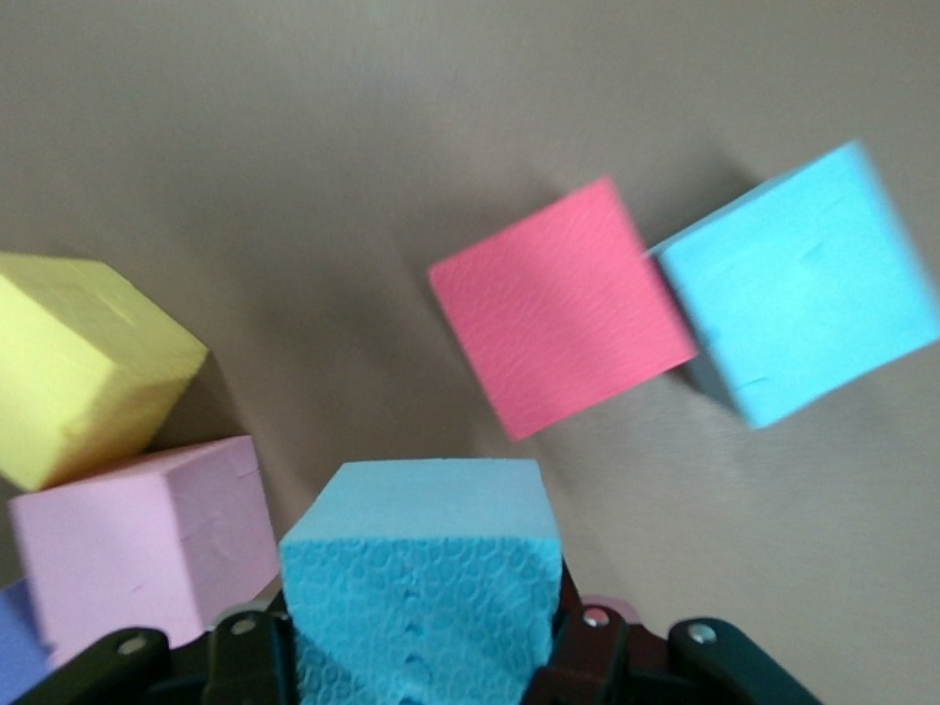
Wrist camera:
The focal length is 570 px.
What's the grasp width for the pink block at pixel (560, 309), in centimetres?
about 6 cm
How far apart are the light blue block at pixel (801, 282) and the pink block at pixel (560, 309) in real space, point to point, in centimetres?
about 7 cm
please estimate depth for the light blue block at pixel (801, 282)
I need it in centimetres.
about 16 cm
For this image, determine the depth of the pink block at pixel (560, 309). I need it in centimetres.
about 16 cm
